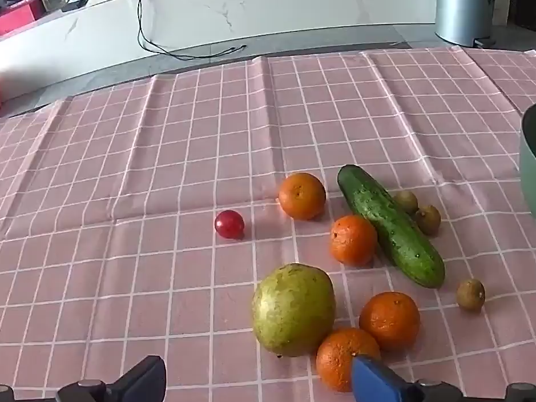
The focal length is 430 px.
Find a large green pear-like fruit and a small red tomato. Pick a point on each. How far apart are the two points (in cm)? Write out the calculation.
Large green pear-like fruit: pixel (295, 302), depth ~ 29.3 cm
Small red tomato: pixel (228, 222), depth ~ 39.9 cm
Difference across the image ~ 8.4 cm
Depth difference = 39.9 - 29.3 = 10.6 cm
Straight-line distance = sqrt(difference across the image**2 + depth difference**2) = sqrt(8.4**2 + 10.6**2) = 13.5 cm
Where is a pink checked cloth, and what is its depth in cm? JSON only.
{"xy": [70, 255], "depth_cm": 43.0}
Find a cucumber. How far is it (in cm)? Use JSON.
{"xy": [403, 242], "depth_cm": 34.1}
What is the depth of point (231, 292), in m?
0.375
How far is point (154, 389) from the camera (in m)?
0.125
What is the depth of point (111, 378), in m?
0.336
